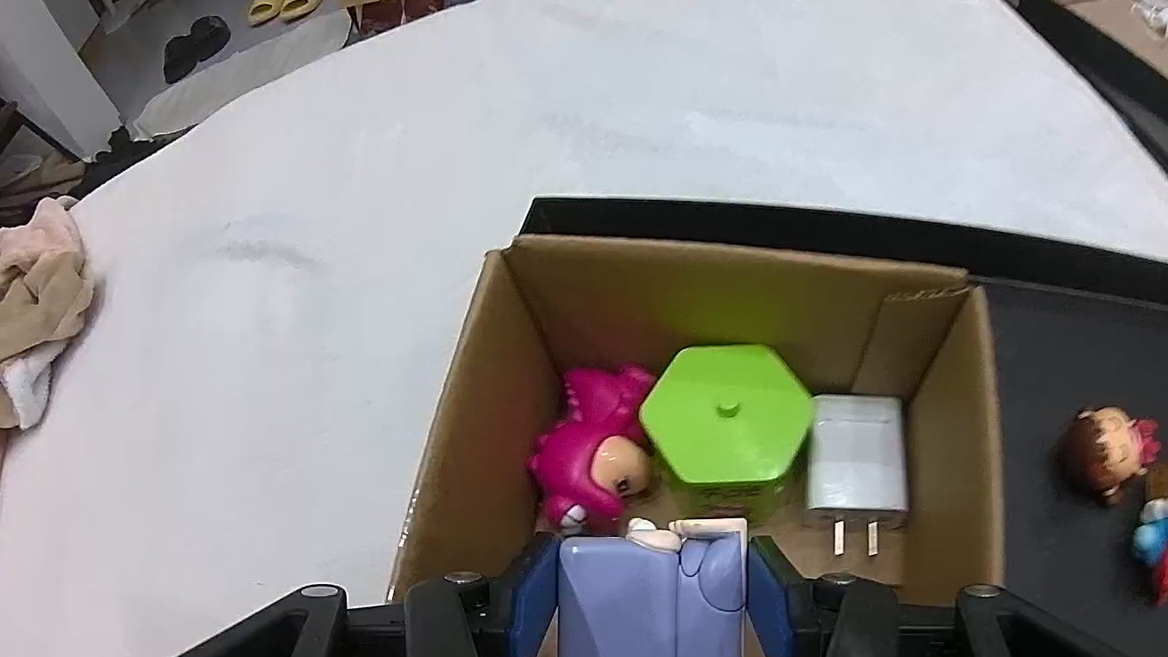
[request] In a depth map from this camera where larger values mean farther, would the small brown-haired doll seen at (1108, 455) have a smaller value than the lavender block toy seen at (650, 619)?
[reply] no
[request] Raising the minimum range of a depth filter until one of the pink dinosaur toy seen at (587, 455) or the lavender block toy seen at (650, 619) is dropped, which goes first?
[reply] the lavender block toy
[request] Would a small pan to the left move the black tray seen at (1150, 354) closer to the edge of the picture?
[reply] yes
[request] Would it be a mistake to describe the pink dinosaur toy seen at (587, 455) as being to the right of the small brown-haired doll seen at (1108, 455) in this photo?
[reply] yes
[request] Moving the white charger plug seen at (859, 464) which way, right or left, would make it more off-centre in the picture?
[reply] right
